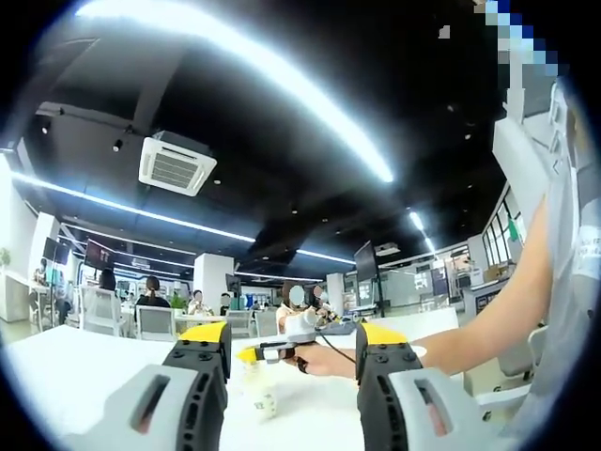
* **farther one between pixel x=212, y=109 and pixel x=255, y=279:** pixel x=255, y=279
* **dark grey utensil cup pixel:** no dark grey utensil cup visible
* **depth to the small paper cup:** 0.25 m
